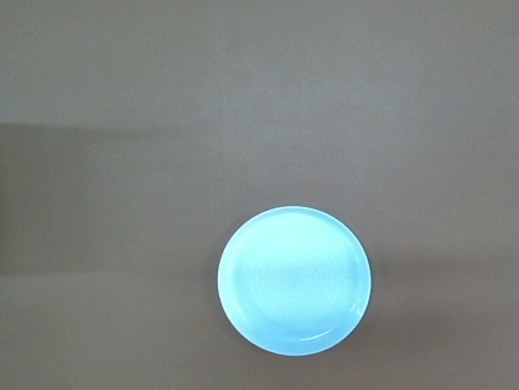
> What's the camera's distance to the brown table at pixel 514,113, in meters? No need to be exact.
0.55m.
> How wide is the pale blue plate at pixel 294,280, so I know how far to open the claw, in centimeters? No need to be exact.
19cm.
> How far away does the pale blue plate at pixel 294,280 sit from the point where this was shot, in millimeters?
586mm.
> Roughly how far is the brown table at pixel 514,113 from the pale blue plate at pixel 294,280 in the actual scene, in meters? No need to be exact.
0.33m.
